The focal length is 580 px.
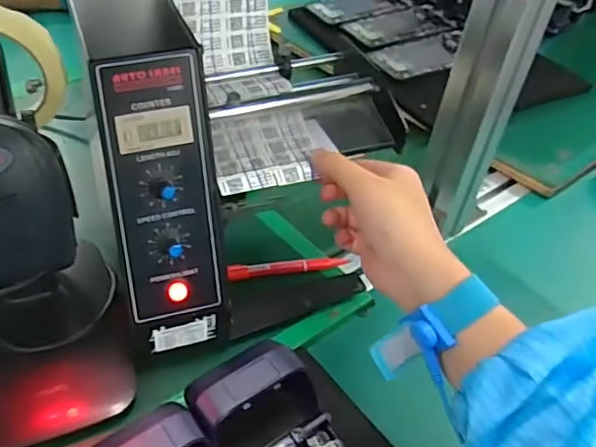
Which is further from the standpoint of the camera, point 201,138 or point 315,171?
point 315,171

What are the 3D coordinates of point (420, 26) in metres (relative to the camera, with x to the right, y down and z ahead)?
(0.172, -0.287, 0.857)

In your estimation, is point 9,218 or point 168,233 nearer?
point 9,218

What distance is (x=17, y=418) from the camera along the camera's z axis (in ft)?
1.26

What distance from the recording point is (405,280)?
0.36 meters

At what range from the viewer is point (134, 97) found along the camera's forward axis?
0.34 metres

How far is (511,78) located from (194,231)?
0.27m

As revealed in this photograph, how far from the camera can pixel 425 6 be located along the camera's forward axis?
0.90 m

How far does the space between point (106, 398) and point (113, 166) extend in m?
0.17

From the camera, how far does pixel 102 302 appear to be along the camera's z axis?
44.2 centimetres

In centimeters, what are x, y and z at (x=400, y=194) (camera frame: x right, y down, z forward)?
(6.1, -1.9, 37.6)

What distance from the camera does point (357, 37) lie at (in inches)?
32.00

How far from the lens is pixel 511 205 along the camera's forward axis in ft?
2.15

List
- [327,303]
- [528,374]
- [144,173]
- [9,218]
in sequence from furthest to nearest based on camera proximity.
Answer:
[327,303] → [144,173] → [528,374] → [9,218]

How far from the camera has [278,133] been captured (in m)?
0.42

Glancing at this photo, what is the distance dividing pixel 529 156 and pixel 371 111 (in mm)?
320

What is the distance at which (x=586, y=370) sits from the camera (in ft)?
1.10

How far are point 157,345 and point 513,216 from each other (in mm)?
403

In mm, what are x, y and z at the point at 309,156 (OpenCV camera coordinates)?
(7, -48, 415)

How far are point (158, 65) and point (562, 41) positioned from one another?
0.81 m

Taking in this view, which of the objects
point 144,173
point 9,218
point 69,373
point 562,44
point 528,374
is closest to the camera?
point 9,218

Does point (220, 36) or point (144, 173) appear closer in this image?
point (144, 173)

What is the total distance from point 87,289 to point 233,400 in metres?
0.15
